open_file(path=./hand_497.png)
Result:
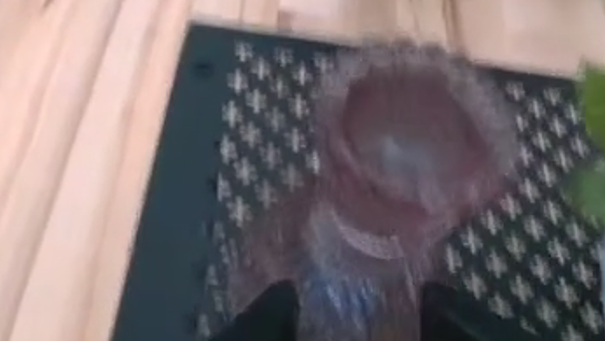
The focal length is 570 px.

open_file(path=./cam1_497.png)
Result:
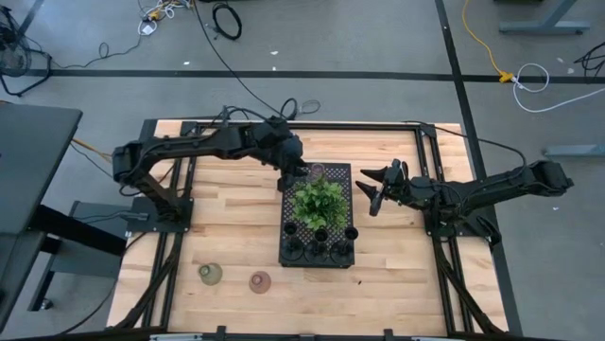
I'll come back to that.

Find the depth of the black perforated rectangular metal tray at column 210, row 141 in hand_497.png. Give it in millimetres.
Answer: 204 millimeters
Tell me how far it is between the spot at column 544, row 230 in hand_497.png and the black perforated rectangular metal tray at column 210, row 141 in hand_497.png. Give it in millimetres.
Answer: 128 millimeters
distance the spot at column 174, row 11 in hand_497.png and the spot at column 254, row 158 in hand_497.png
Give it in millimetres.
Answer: 266 millimeters
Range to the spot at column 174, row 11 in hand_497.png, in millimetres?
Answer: 430 millimeters
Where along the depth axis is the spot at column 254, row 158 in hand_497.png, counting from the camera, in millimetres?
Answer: 203 millimeters
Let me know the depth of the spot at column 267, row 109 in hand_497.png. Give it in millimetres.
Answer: 216 millimeters
